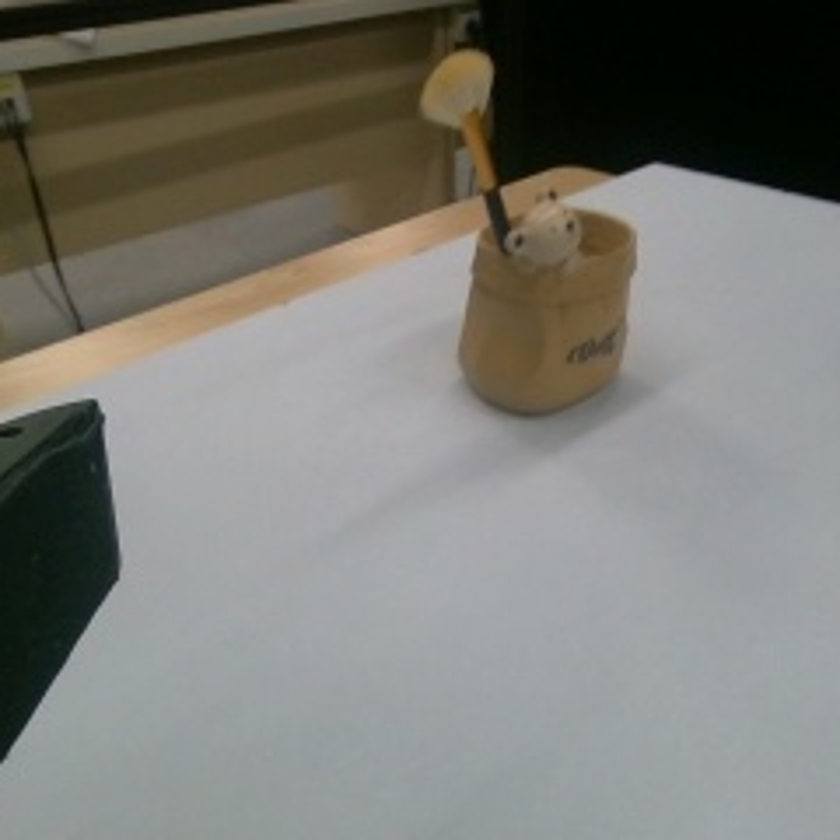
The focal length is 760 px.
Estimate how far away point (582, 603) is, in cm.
27.7
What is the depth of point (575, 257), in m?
0.331
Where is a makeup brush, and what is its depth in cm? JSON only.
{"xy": [456, 85], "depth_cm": 28.8}
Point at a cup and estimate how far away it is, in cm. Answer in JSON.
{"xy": [540, 351], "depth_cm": 35.0}
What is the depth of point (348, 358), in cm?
43.1
